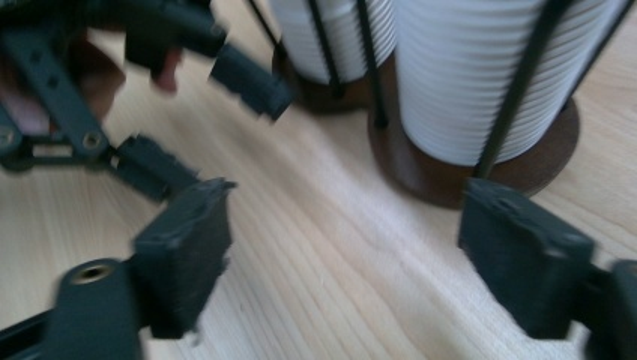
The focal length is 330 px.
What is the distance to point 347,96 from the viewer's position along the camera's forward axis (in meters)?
0.212

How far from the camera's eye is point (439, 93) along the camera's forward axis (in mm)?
137

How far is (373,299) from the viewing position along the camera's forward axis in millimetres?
162

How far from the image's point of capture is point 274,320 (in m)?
0.171

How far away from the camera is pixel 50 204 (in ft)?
0.869

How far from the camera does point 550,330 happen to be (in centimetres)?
6.7

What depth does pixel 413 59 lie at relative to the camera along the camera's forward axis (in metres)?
0.137

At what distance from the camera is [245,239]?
0.651 ft

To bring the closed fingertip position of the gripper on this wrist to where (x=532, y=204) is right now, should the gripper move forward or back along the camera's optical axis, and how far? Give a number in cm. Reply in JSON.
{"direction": "back", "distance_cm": 3.6}

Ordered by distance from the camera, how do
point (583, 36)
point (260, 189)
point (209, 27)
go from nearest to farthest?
point (583, 36), point (209, 27), point (260, 189)

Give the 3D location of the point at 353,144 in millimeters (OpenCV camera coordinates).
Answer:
(23, -22, 209)

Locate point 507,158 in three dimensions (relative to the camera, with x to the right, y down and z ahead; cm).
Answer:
(9.4, -1.1, 16.2)

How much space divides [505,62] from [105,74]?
19.2cm

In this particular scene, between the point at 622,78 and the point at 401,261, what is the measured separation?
0.525 feet

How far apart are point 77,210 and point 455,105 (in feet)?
0.909

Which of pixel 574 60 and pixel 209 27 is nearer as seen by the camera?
pixel 574 60

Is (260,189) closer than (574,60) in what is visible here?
No

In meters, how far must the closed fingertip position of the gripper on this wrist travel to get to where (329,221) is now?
0.078

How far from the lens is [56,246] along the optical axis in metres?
0.241

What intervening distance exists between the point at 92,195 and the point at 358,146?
21.2 cm

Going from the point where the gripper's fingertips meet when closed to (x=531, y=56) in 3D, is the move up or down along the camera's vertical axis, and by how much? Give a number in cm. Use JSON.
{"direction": "up", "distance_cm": 3.9}

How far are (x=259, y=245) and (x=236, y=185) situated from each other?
0.046m

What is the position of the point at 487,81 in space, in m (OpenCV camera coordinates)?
(0.062, -0.036, 0.119)

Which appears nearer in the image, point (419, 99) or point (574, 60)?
point (574, 60)

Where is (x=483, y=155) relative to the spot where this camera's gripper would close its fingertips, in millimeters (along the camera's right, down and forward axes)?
(57, -16, 18)

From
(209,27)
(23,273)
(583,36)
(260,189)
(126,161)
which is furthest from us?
(23,273)

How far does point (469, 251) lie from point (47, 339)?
0.304 ft
